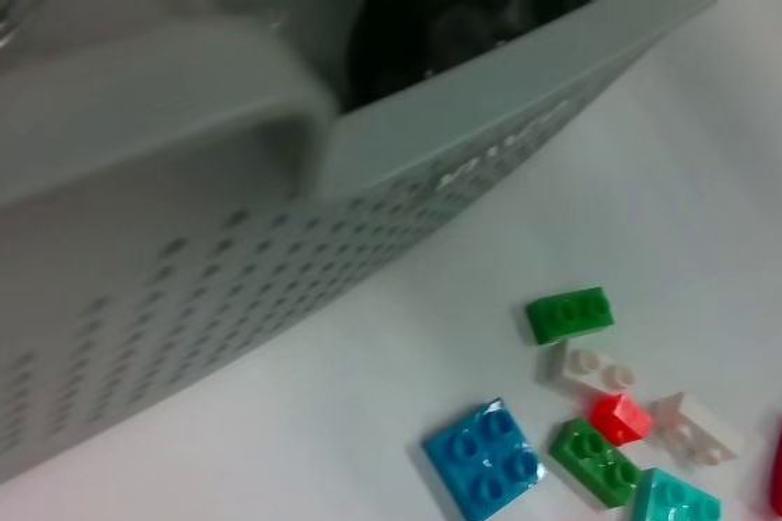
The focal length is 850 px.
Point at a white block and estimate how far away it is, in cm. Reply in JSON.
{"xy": [690, 427], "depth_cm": 31.8}
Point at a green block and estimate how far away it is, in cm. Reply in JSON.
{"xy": [580, 448], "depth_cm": 29.3}
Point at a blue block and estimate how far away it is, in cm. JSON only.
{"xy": [486, 465], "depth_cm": 27.5}
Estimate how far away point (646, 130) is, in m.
0.374
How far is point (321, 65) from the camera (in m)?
0.304
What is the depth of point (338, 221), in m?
0.159
